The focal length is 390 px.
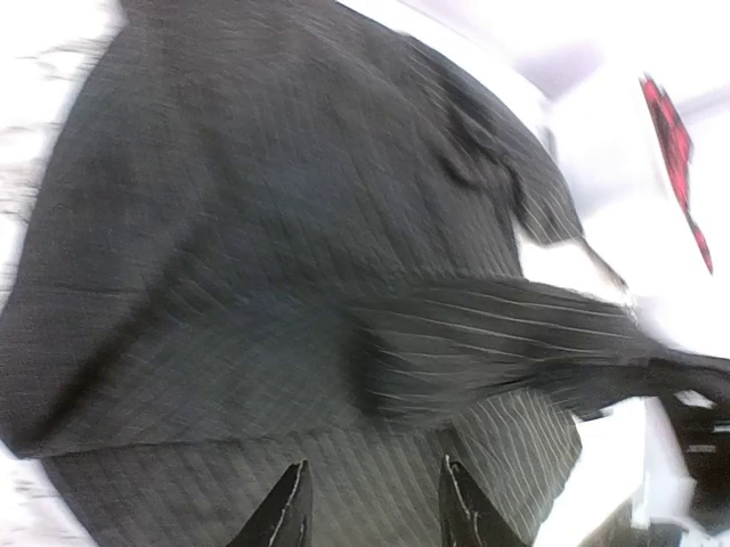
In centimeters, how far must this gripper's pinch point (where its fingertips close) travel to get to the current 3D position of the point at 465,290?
12.7

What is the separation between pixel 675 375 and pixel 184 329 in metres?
0.271

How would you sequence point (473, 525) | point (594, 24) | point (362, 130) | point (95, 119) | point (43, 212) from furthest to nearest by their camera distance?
1. point (594, 24)
2. point (362, 130)
3. point (95, 119)
4. point (43, 212)
5. point (473, 525)

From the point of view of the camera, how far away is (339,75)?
1.013 ft

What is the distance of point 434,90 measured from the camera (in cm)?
37.2

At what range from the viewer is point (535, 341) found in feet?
0.638

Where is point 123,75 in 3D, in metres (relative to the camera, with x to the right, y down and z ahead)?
(-0.173, -0.143, 0.203)

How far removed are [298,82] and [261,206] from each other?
0.391 ft

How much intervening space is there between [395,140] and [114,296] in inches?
10.07

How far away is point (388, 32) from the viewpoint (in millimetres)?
361

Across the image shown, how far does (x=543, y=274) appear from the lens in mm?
426

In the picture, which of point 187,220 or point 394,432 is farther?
point 394,432

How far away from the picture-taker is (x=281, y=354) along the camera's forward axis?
23.4 cm

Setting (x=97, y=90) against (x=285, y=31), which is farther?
(x=285, y=31)

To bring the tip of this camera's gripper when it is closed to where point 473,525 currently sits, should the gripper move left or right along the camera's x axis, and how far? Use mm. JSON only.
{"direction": "right", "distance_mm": 18}

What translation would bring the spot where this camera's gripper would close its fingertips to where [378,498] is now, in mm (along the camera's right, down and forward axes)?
(3, 105, 156)

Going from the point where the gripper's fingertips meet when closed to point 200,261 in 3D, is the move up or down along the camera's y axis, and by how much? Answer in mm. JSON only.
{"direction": "up", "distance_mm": 65}

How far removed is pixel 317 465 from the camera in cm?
23.1

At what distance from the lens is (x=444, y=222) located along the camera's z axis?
33.9cm

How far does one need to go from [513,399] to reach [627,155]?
0.996 feet

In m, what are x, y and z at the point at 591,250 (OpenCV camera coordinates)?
(0.337, -0.048, 0.526)

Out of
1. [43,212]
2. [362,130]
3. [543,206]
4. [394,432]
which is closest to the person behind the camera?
[43,212]

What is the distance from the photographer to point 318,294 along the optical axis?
0.839 feet

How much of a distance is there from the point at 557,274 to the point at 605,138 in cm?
18.6

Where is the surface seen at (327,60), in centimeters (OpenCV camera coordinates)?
(-4.0, -19.8, 30.5)

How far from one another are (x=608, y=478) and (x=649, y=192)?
42.7 centimetres
